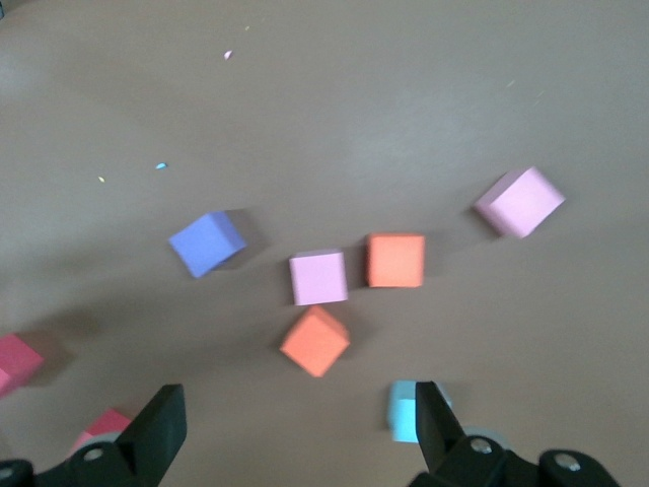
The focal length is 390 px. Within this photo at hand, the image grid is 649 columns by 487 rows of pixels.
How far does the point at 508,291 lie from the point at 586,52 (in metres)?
0.330

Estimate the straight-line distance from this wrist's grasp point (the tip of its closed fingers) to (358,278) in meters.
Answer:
0.388

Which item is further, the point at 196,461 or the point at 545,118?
the point at 196,461

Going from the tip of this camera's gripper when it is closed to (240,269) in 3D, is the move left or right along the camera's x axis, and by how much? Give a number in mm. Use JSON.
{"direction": "left", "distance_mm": 109}

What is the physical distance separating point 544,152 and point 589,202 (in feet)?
0.304

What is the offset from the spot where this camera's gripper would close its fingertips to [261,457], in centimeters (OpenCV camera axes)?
(-8.6, 25.3, 41.1)

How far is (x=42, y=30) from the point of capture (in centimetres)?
52.1

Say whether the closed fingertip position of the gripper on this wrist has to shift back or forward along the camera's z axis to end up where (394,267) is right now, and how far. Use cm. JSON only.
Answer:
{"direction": "forward", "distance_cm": 32.1}

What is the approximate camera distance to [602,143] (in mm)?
518

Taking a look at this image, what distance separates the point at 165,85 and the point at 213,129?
0.086 metres

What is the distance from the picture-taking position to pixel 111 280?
0.554m

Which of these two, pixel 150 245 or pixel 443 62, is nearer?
pixel 443 62

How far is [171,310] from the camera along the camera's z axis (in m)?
0.556

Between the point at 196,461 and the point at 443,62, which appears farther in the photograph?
the point at 196,461

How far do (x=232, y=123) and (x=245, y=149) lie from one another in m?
0.039

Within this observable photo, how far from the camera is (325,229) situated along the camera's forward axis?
0.541 m

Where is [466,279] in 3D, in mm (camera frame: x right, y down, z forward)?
(194, 48, 542)

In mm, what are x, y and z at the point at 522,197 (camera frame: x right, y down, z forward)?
(236, -57, 469)

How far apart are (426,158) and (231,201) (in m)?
0.271

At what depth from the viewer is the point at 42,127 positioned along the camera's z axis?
1.753 ft

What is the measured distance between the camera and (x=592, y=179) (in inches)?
20.58

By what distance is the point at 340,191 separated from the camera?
1.754 ft

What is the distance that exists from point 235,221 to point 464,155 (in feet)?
1.061

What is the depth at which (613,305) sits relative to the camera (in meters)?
0.539

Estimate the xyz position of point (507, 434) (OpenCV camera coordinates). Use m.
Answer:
(0.261, 0.274, 0.562)
